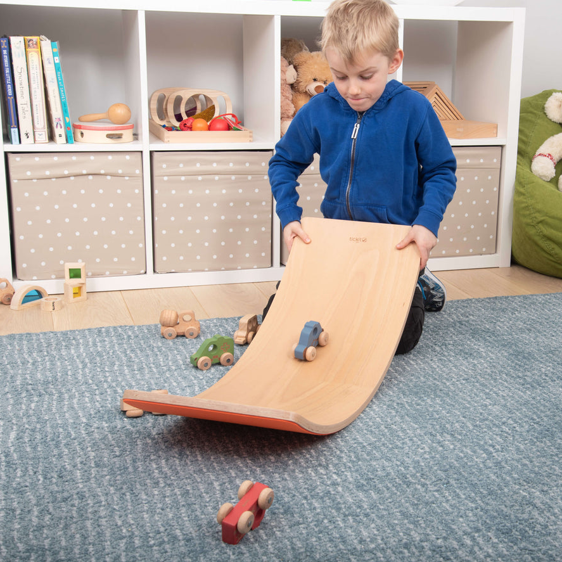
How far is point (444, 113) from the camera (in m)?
1.98
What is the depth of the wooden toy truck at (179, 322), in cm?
139.9
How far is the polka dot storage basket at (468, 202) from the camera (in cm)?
197.5
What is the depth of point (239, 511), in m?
0.79
